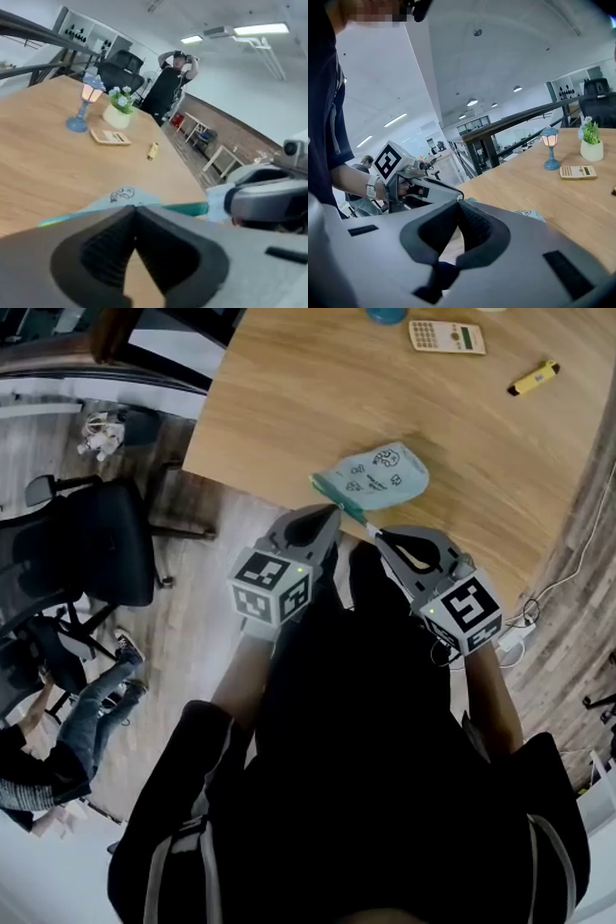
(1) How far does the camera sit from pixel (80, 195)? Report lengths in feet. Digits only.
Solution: 0.9
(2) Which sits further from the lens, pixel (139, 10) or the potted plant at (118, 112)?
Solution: pixel (139, 10)
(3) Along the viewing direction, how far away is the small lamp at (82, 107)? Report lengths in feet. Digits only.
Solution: 1.4
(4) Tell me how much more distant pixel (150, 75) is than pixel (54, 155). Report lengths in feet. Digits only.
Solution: 15.2
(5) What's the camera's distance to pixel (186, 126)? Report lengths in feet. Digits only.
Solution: 16.2
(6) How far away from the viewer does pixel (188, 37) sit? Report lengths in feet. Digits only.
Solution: 11.9
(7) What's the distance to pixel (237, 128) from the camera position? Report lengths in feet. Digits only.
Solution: 11.6
